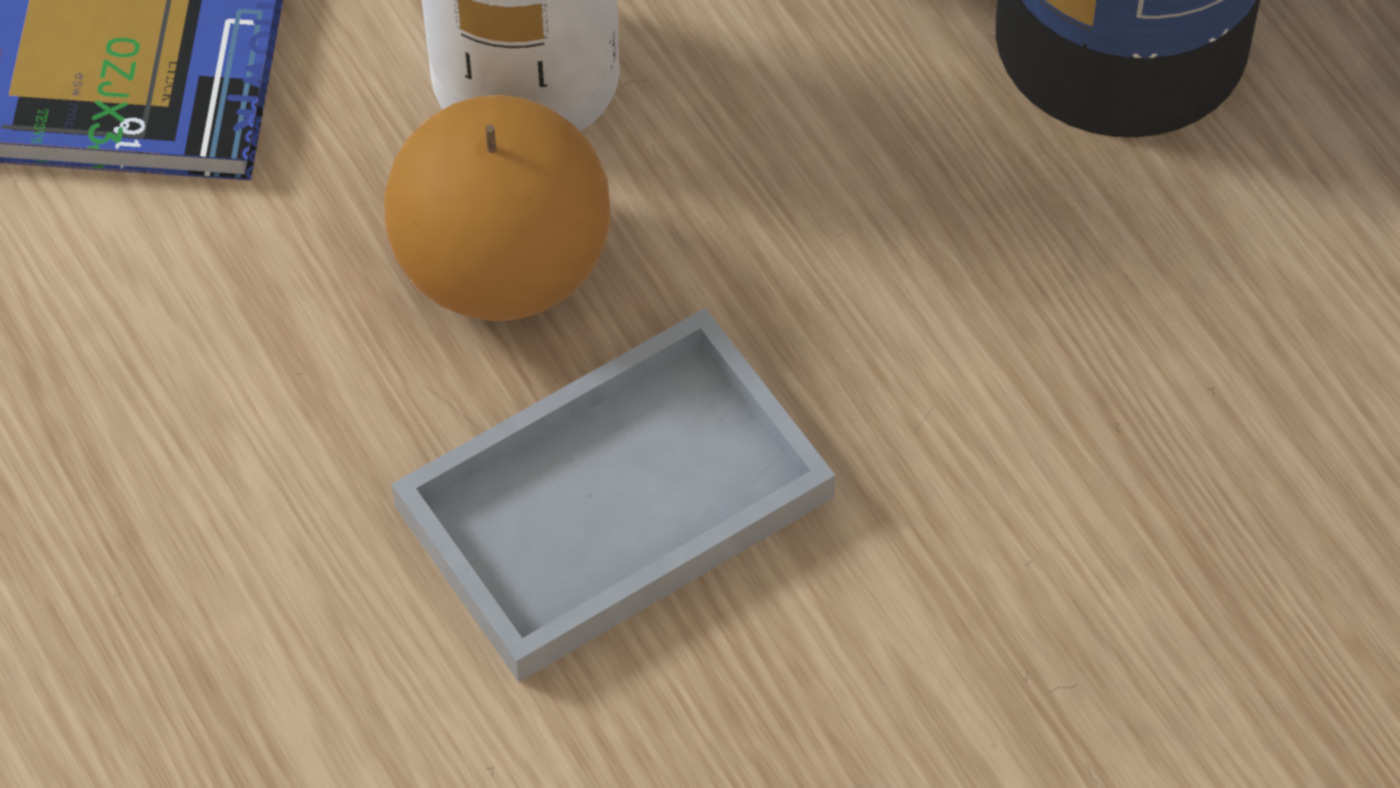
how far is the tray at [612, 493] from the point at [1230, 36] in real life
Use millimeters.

221 millimetres

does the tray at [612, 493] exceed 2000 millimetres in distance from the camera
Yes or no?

no

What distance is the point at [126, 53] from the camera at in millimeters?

1095 millimetres

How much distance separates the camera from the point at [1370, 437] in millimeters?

1040 millimetres

